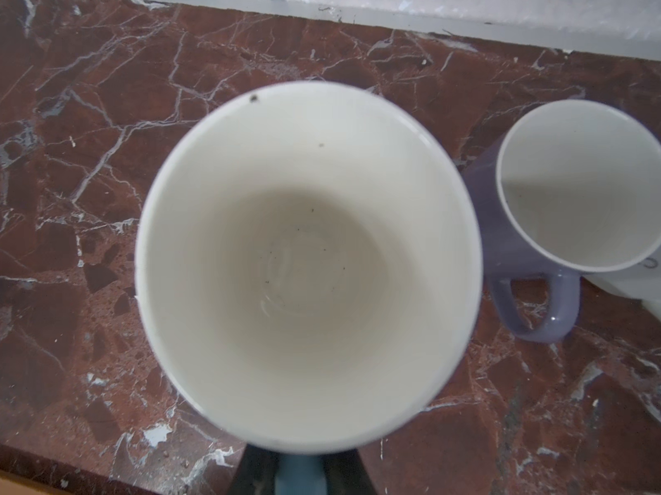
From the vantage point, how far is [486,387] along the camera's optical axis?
223 millimetres

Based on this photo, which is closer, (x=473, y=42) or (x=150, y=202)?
(x=150, y=202)

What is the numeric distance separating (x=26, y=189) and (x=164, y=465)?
26.1cm

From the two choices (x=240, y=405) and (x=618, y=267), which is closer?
(x=240, y=405)

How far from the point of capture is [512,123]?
0.265 metres

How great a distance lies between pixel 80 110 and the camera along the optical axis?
243 mm

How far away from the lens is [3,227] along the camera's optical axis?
218 millimetres

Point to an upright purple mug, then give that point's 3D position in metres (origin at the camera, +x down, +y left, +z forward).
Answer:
(584, 184), at (-0.038, -0.161, 0.202)

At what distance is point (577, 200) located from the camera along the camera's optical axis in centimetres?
20.9

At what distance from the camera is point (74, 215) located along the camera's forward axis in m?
0.224

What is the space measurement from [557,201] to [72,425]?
401 millimetres

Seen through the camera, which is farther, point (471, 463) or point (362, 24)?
point (362, 24)

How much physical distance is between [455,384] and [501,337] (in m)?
0.049

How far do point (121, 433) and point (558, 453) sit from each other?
1.061 ft

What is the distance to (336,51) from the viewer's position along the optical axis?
0.269m

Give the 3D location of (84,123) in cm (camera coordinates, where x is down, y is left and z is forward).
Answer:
(-11.2, 23.7, 24.1)

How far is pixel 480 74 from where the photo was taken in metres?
0.272

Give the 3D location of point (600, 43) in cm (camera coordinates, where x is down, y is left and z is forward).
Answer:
(-17.4, -24.1, 28.8)
